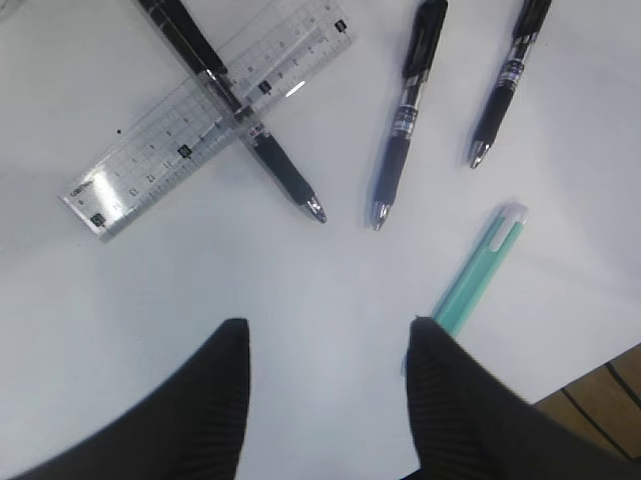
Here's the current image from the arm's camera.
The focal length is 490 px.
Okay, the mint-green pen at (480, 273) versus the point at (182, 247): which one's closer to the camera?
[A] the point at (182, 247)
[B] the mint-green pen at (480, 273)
A
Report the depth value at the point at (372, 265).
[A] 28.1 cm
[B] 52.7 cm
A
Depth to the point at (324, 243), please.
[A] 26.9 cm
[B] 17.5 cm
A
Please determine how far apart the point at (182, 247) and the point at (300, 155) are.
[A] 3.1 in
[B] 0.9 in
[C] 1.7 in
A
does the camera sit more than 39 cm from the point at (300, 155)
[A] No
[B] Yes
A
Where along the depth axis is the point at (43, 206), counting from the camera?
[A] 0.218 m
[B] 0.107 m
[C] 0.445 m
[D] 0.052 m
A
